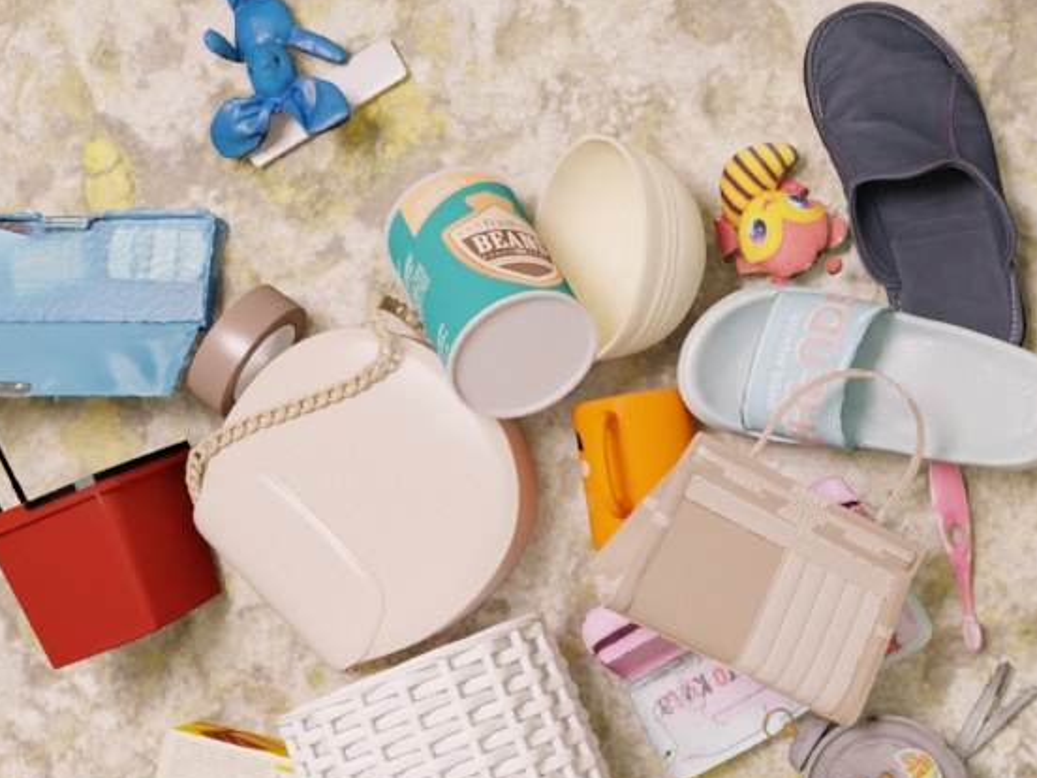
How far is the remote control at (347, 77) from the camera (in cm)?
124.7
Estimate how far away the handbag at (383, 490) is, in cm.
116.1
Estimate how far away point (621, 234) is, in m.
1.102
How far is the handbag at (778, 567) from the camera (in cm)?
103.9
